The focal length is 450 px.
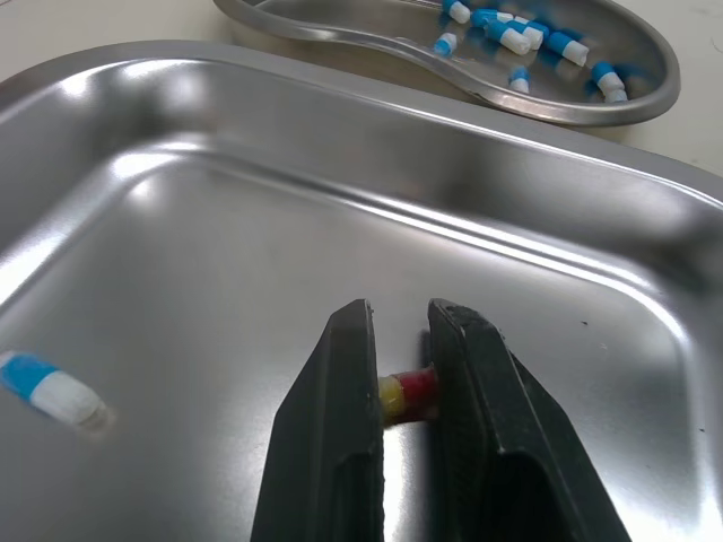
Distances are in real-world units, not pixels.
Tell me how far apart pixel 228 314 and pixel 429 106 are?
0.07 m

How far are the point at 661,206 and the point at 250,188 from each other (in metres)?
0.11

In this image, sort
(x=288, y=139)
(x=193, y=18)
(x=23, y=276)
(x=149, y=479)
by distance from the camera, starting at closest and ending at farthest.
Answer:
(x=149, y=479)
(x=23, y=276)
(x=288, y=139)
(x=193, y=18)

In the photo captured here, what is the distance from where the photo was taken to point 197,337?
10.1 centimetres

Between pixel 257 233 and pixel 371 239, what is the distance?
32 millimetres

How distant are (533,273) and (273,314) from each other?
71 millimetres

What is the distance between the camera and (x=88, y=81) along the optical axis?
119mm

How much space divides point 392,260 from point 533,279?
0.04 m

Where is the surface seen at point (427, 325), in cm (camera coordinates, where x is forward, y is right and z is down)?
(11.0, 1.6, 1.4)

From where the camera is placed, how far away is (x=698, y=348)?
0.354ft

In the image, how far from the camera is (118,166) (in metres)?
0.13

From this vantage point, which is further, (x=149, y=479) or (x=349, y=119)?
(x=349, y=119)

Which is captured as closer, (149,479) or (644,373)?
(149,479)

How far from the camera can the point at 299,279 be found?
115 mm

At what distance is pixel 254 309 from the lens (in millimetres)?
107

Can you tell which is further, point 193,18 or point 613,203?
point 193,18

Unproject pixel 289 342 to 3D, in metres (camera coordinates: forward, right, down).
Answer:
(0.103, -0.017, 0.017)

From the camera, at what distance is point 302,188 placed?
136mm

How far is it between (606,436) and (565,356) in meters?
0.02

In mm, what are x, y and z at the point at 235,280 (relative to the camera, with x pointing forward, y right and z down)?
(112, -32, 3)

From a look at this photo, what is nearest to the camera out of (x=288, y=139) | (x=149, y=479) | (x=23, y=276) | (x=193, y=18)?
(x=149, y=479)

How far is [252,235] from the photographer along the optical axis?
122 millimetres

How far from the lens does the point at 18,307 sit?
0.10 m
